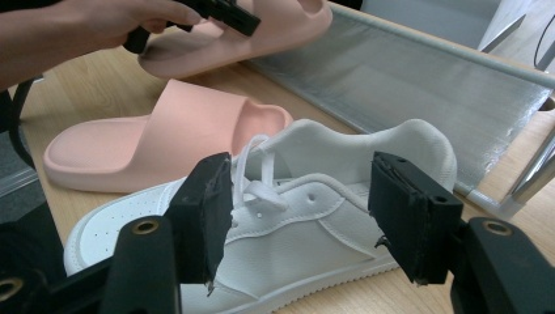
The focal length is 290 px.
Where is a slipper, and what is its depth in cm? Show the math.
Location: (121, 155)
Endpoints: (52, 180), (247, 99)
Size in the image = sqrt((247 - 52)^2 + (180 - 99)^2) = 211 px
True size ≈ 21.5 cm
Distance from the camera = focal length * true size / size in the image = 290 * 21.5 / 211 = 29.5 cm
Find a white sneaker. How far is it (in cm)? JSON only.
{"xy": [305, 233], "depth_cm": 16.2}
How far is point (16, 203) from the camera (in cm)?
107.7
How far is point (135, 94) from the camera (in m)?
0.399
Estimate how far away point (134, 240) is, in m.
0.063
